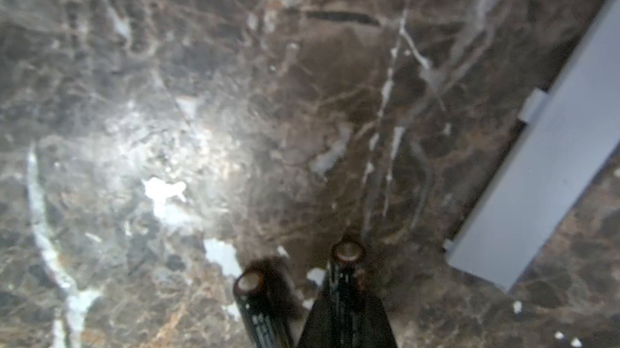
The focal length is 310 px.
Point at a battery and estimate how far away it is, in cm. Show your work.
Pixel: (267, 326)
Endpoints: (251, 338), (288, 326)
Size in the image = sqrt((288 - 251)**2 + (338 - 326)**2) = 39 px
Actual size ~ 1.1 cm
Depth = focal length * actual size / size in the image = 310 * 1.1 / 39 = 8.7 cm
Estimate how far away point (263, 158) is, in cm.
8.2
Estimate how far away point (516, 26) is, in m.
0.073
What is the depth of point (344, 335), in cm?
8.6
